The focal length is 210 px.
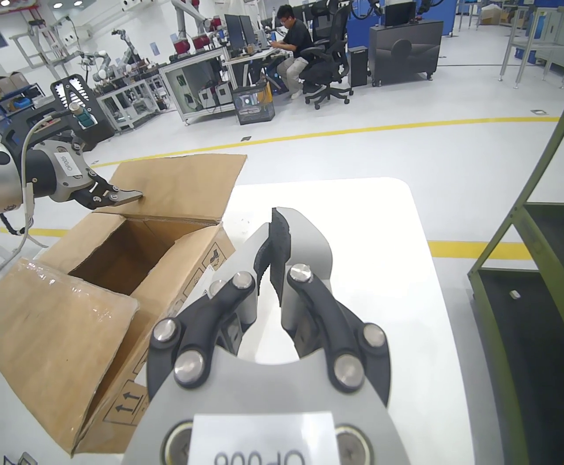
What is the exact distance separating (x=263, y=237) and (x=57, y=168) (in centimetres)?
31.3

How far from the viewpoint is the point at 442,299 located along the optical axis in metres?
0.289

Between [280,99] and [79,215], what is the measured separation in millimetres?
3048

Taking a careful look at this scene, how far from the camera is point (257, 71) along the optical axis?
2.784 meters

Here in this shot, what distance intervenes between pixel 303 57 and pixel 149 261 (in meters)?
3.359

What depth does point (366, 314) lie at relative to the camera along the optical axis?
0.301 m

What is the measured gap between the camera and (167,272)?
25.5 cm

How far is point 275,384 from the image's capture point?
0.054 m

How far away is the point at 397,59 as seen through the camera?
260.8cm

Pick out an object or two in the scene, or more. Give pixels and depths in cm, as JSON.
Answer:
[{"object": "counter", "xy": [353, 228], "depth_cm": 41.9}]

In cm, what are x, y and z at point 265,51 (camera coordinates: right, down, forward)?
(-15.3, -222.1, 266.9)

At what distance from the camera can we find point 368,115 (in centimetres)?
227.4

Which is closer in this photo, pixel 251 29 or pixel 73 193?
pixel 73 193

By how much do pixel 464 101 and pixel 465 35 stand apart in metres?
4.533

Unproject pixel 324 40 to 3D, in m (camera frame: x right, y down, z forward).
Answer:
(0.578, -2.211, 2.466)

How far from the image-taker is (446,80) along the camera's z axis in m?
2.610

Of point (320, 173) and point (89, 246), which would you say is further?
point (320, 173)

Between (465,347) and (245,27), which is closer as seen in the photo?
(465,347)
